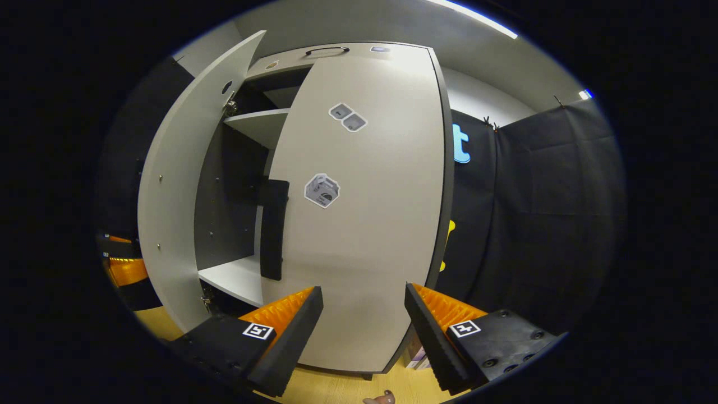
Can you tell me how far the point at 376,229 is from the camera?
0.221m

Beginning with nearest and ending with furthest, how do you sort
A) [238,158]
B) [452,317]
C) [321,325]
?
[452,317] → [321,325] → [238,158]

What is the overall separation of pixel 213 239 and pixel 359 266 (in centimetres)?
40.0

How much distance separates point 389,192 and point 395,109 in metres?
0.144

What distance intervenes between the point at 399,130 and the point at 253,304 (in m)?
0.435

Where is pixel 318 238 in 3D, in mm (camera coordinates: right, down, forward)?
(-52, 45, 218)

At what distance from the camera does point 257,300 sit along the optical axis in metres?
0.270

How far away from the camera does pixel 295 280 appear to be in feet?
0.703

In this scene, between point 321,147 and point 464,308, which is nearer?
point 464,308

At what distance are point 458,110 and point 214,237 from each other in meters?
1.366

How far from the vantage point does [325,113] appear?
8.77 inches

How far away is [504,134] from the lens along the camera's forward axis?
0.779 m

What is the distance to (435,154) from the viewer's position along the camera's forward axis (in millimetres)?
226

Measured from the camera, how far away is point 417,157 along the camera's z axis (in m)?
0.225

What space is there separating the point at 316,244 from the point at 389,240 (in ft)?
0.304

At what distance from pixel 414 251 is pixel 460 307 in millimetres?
136

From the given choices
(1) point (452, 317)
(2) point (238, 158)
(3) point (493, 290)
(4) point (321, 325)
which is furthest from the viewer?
(3) point (493, 290)

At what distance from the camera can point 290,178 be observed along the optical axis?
0.715 feet

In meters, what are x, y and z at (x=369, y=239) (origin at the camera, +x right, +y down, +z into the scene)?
(0.012, 0.047, 0.220)

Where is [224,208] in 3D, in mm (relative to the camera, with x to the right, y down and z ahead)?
(-366, 6, 383)

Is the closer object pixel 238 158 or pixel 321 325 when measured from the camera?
pixel 321 325

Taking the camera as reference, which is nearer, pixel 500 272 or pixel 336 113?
pixel 336 113

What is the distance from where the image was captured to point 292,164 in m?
0.219
